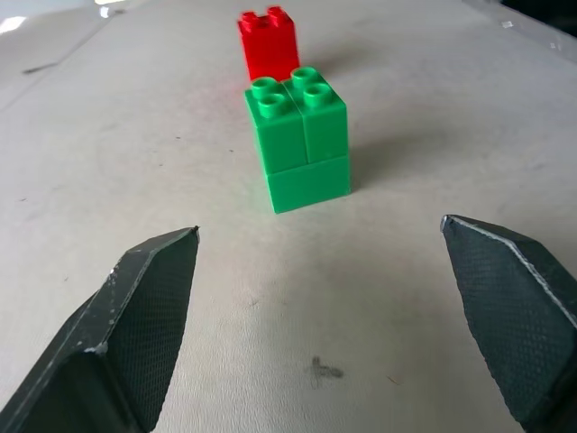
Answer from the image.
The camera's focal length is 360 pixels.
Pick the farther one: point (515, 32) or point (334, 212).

Point (515, 32)

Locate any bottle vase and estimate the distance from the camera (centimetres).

I can't spot any bottle vase.

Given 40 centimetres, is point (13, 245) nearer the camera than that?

Yes

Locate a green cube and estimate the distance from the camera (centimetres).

(301, 142), 13.5 centimetres

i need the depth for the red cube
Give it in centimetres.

~20.6 centimetres

